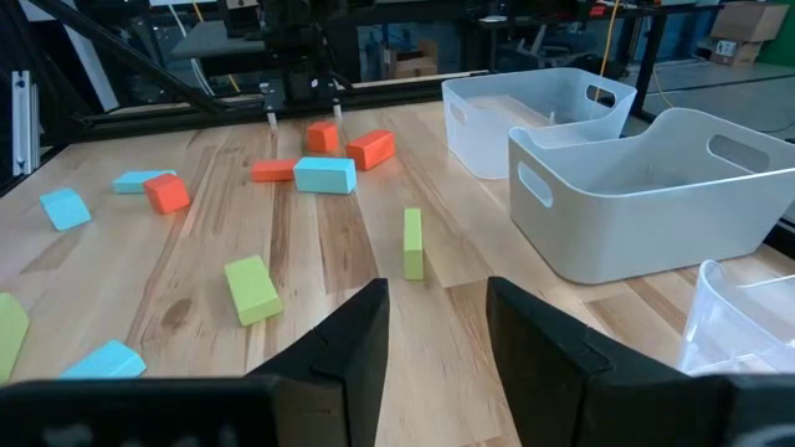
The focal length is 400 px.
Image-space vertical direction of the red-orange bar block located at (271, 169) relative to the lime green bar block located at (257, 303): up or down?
up
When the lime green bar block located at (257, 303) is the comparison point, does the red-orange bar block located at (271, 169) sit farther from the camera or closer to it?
farther
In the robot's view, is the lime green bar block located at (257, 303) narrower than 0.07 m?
yes
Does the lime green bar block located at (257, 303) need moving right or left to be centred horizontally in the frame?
right
